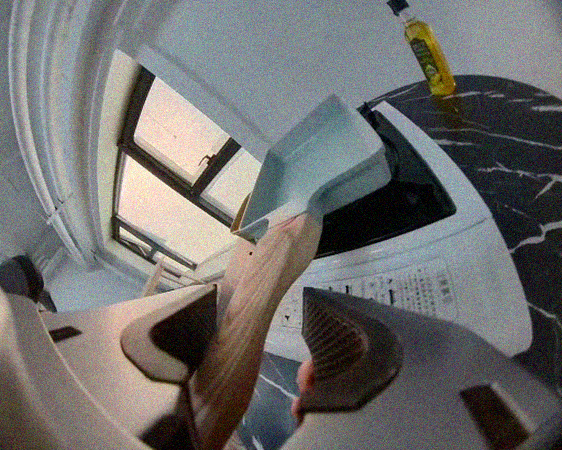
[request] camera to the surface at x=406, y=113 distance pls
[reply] 0.27 meters
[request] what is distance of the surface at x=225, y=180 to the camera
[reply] 1.41 meters
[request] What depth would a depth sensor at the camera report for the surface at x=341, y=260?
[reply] 0.15 meters
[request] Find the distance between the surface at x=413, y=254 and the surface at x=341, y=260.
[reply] 0.06 meters
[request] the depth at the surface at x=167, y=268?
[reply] 2.61 meters
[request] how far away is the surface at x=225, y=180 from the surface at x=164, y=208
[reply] 1.03 meters
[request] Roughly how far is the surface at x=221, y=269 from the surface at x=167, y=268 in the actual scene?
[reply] 1.33 meters
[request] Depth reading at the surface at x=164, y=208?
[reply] 1.77 meters
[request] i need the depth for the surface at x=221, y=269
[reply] 2.15 meters
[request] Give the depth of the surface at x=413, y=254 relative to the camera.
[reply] 0.10 meters
